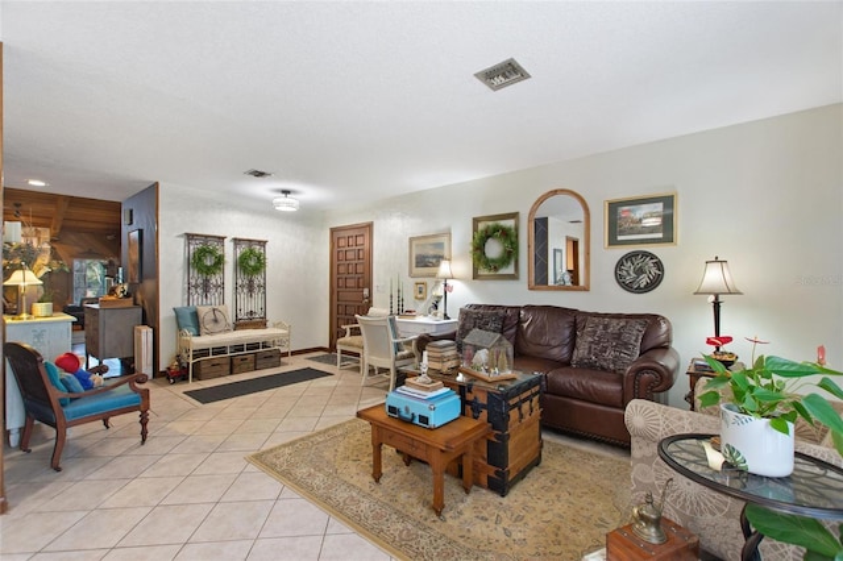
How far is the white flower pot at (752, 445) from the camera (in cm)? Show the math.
Edges: (720, 440), (794, 440)
Real size ≈ 21.8 cm
Size in the image = 794 - 720 = 74 px
Focal length ≈ 380 px
Distance = focal length * real size / size in the image = 380 * 21.8 / 74 = 111.9 cm
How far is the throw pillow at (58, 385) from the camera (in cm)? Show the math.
Edges: (47, 360), (68, 405)
Real size ≈ 34.3 cm
Size in the image = sqrt((68 - 47)^2 + (405 - 360)^2) = 50 px
Distance = focal length * real size / size in the image = 380 * 34.3 / 50 = 260.7 cm
